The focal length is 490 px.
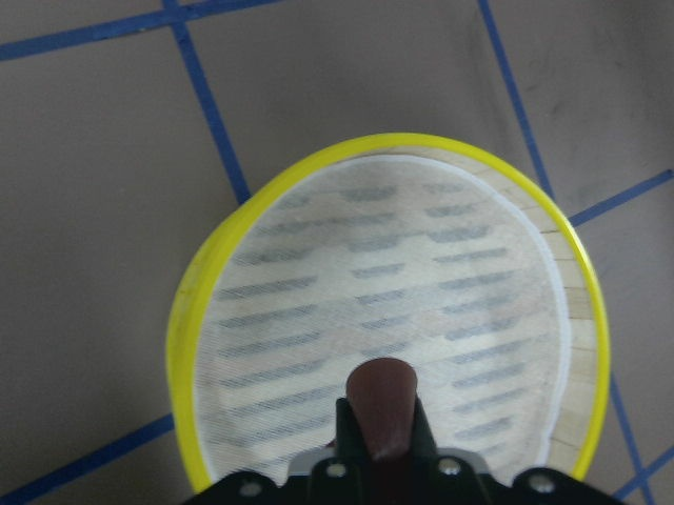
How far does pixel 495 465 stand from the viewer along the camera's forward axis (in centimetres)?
27.2

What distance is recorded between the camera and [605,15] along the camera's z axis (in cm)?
44.3

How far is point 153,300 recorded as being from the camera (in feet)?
0.975

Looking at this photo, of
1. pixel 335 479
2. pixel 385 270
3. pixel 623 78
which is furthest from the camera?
pixel 623 78

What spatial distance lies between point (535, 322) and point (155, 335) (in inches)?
8.98

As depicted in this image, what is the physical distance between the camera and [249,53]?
12.80 inches

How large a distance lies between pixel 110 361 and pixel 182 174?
121 mm

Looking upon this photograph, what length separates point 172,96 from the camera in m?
0.307

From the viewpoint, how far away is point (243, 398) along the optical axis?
22.7 centimetres

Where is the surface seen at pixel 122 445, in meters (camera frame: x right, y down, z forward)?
(-0.129, 0.115, 0.287)

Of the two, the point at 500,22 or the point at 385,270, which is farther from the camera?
the point at 500,22

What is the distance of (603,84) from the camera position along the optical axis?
1.438 ft

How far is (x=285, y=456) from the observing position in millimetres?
232

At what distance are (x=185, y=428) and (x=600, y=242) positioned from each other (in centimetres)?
38.2

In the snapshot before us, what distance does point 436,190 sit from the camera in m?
0.267

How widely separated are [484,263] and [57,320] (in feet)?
0.810

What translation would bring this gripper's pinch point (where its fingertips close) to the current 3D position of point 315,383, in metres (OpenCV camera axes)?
(-0.025, 0.007, 0.080)

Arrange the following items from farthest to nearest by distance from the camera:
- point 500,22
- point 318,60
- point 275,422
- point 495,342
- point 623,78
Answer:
point 623,78 → point 500,22 → point 318,60 → point 495,342 → point 275,422

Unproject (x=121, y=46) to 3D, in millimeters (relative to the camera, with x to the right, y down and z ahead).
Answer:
(-135, -126, 298)

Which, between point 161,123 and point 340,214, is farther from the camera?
point 161,123

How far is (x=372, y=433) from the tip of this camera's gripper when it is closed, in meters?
0.042

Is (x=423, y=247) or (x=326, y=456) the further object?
(x=423, y=247)

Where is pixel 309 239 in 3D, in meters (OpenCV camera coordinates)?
(-0.016, -0.006, 0.241)

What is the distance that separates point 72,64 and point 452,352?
27.7 centimetres

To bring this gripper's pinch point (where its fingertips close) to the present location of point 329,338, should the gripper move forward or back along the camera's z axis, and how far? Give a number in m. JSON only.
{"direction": "forward", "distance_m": 0.084}

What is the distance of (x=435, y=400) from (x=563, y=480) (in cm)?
16.0

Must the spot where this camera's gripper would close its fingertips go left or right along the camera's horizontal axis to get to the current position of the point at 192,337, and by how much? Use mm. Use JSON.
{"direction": "left", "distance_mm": 71}
